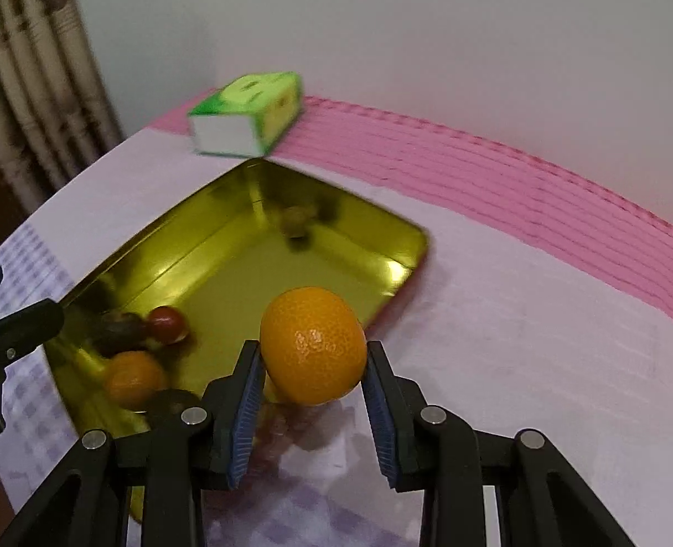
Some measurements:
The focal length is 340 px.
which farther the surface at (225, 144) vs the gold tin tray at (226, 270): The surface at (225, 144).
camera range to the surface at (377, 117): 41.9cm.
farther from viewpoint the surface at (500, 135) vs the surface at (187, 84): The surface at (187, 84).
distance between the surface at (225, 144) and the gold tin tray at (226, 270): 18.6cm.
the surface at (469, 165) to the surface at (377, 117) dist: 14.7cm.
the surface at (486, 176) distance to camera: 33.2cm.
